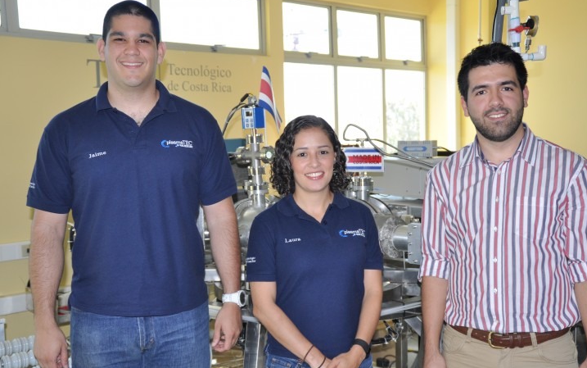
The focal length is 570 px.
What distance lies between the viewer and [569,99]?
536 centimetres

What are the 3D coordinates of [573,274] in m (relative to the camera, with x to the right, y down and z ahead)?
(0.71, 0.23, 1.44)

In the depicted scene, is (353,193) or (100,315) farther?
(353,193)

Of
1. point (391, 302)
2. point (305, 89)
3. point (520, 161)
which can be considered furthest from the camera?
point (305, 89)

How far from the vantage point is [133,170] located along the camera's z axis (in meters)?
1.50

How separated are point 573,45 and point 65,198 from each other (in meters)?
5.17

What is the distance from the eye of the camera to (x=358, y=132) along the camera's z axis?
20.1ft

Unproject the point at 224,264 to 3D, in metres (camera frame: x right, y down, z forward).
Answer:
(-0.20, 0.24, 1.68)

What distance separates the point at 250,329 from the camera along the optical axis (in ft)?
6.60

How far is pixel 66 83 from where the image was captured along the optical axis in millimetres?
3967

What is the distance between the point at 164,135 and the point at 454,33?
5.28m

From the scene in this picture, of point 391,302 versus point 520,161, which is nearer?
point 520,161

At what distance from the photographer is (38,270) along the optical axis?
1535 millimetres

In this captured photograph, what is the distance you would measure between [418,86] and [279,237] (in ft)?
18.0

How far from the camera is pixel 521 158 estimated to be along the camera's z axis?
149cm

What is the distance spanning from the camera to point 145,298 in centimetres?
151

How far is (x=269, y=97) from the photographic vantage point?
2657 millimetres

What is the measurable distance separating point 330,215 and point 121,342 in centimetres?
65

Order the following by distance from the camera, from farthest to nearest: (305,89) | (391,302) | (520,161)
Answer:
(305,89) → (391,302) → (520,161)

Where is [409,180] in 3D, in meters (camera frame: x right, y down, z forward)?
(0.55, -0.02, 2.70)

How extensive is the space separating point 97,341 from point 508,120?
122cm

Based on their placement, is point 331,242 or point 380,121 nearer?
point 331,242

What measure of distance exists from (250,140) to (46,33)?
2.45m
